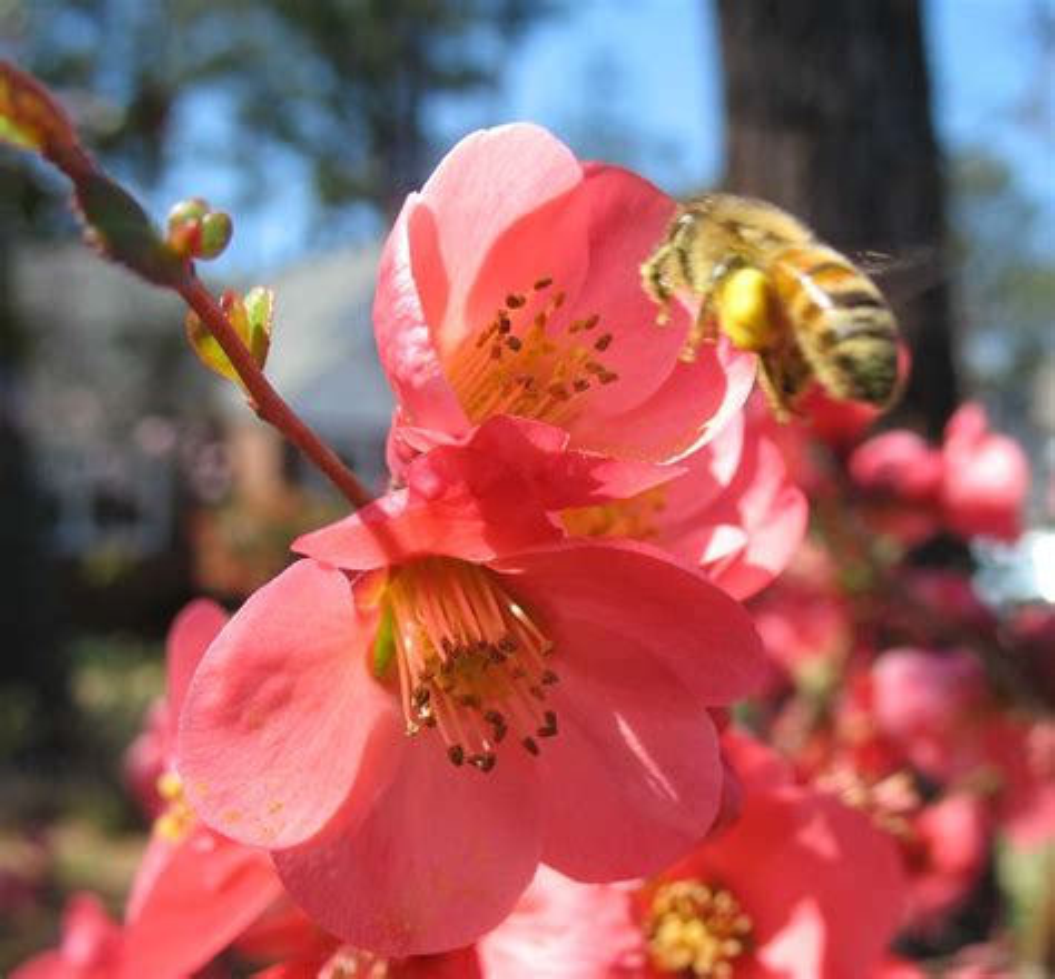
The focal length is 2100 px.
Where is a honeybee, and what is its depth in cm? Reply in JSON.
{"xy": [777, 301], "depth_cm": 11.9}
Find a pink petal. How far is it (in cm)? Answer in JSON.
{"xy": [286, 713], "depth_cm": 10.3}
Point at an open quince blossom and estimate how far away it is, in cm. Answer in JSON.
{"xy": [464, 708], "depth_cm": 11.0}
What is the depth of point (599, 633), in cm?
10.8
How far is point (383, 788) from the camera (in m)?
0.11
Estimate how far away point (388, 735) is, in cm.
10.8
